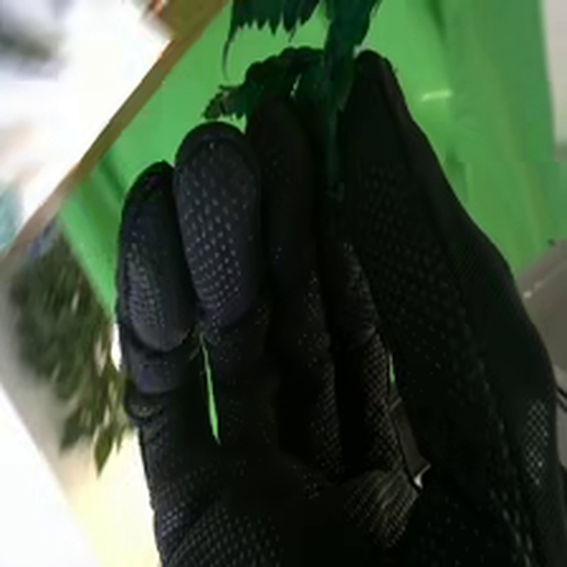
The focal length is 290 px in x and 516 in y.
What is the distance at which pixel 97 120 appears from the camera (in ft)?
1.155

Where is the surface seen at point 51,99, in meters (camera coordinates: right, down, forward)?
(-0.217, -0.095, 0.263)

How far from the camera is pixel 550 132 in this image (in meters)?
1.186

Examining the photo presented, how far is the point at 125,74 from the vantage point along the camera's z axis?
33.1cm

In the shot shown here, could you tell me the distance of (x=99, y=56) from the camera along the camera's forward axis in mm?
274

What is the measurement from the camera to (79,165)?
1.300ft

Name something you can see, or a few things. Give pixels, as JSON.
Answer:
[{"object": "green leafy stem", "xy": [332, 69]}]

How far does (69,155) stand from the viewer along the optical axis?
0.357m

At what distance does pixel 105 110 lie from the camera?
351 millimetres

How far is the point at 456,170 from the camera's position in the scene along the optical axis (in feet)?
3.730

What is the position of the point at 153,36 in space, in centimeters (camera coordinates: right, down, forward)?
(-15.1, -15.7, 32.3)
